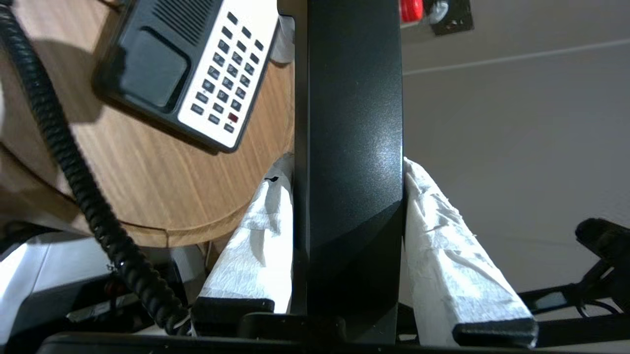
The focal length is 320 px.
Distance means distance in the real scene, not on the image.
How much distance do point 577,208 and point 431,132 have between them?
39.3 cm

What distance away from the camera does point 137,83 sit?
0.27 metres

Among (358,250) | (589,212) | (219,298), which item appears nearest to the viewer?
(219,298)

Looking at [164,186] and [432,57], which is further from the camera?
[432,57]

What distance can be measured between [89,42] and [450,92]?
2.942ft

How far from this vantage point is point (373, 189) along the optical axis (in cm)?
9.0

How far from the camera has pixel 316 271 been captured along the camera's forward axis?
0.289ft

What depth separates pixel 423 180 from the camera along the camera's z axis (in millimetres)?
93

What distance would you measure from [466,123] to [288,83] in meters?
0.60

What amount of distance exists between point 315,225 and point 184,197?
29.6cm

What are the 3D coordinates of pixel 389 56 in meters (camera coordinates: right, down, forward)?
(0.021, -0.036, 0.091)

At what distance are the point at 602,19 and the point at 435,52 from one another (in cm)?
36.4

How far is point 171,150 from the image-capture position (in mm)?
330

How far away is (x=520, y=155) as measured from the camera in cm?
80.8

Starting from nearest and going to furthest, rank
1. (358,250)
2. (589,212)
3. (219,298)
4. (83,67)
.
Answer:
(219,298) < (358,250) < (83,67) < (589,212)

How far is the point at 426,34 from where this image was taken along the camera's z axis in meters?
0.87

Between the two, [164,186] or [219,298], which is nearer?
[219,298]

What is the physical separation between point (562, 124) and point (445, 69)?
1.114 ft

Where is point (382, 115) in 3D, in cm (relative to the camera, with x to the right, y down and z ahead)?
(1.9, -1.9, 9.0)

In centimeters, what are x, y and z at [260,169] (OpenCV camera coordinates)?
(-7.9, -1.8, 45.3)

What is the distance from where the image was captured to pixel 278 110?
1.616ft

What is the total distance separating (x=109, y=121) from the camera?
10.93 inches
